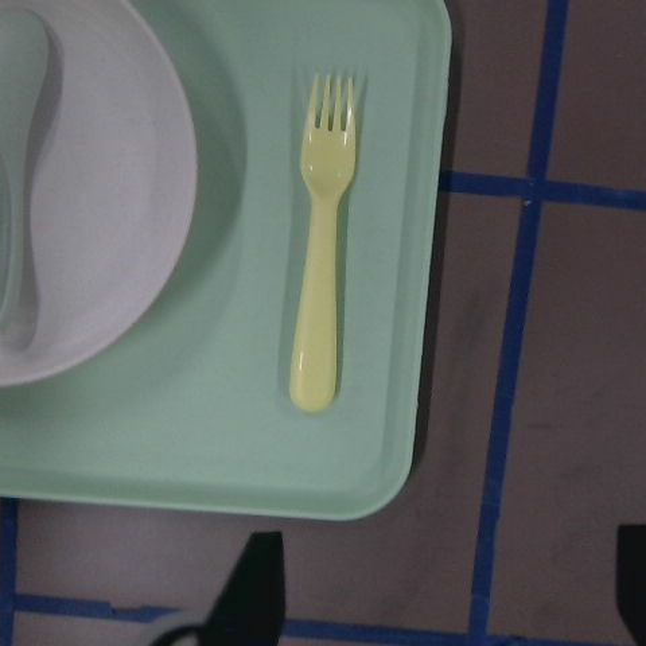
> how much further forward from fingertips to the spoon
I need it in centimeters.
13.5
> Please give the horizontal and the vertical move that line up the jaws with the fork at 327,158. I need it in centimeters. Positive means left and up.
[4.8, 12.2]
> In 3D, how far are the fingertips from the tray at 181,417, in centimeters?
19.4
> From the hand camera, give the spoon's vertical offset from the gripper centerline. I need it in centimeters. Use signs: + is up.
16.9
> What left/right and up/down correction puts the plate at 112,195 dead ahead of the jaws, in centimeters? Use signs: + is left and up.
[15.1, 10.5]
